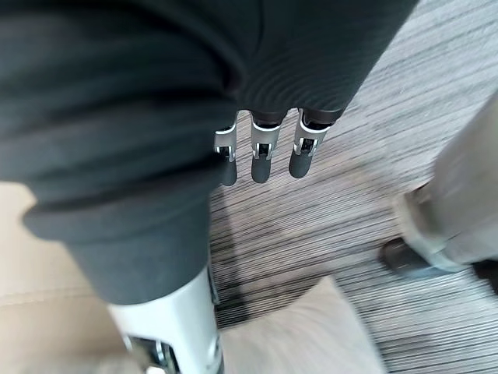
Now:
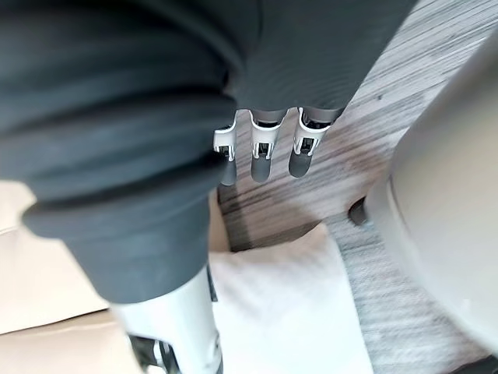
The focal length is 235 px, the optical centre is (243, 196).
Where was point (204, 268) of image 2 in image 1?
on the gripper
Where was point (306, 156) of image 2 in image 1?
on the gripper
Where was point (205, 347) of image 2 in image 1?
on the gripper
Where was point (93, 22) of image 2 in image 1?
on the gripper
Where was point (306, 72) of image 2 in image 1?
on the gripper
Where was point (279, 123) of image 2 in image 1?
on the gripper
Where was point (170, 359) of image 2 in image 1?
on the gripper
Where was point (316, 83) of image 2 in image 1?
on the gripper
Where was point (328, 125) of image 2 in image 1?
on the gripper
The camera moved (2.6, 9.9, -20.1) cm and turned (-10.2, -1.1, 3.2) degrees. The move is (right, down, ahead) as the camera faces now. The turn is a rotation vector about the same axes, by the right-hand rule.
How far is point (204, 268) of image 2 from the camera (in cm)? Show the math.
Same point in image 1: it moves with the camera, so can't triangulate
Depth by eye ≈ 7.6 cm
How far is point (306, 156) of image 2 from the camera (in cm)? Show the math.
Same point in image 1: it moves with the camera, so can't triangulate
Depth by eye ≈ 16.1 cm
